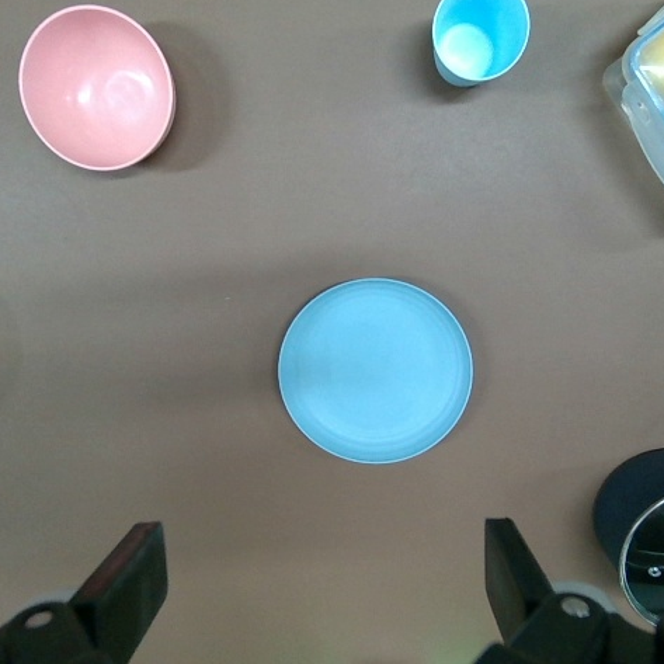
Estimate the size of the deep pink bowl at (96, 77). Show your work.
True span ≈ 13.6 cm
Opposite edges: (44, 140), (149, 35)
Span in pixels = √((149 − 44)² + (140 − 35)²) = 148 px
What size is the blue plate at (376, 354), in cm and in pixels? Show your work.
True span ≈ 20.2 cm
Opposite edges: (278, 370), (472, 370)
Span in pixels = 472 − 278 = 194 px
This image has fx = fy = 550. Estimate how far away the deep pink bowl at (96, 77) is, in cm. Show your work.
Depth = focal length × true span ÷ span in pixels = 550 × 13.6 ÷ 148 = 50.5 cm
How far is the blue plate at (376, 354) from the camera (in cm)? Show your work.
Depth = focal length × true span ÷ span in pixels = 550 × 20.2 ÷ 194 = 57.3 cm
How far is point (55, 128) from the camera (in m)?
0.497
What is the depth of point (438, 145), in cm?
52.7
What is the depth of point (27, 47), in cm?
46.6
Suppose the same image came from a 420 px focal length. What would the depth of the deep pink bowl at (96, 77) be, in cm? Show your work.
Depth = focal length × true span ÷ span in pixels = 420 × 13.6 ÷ 148 = 38.6 cm
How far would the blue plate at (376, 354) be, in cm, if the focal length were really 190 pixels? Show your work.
Depth = focal length × true span ÷ span in pixels = 190 × 20.2 ÷ 194 = 19.8 cm
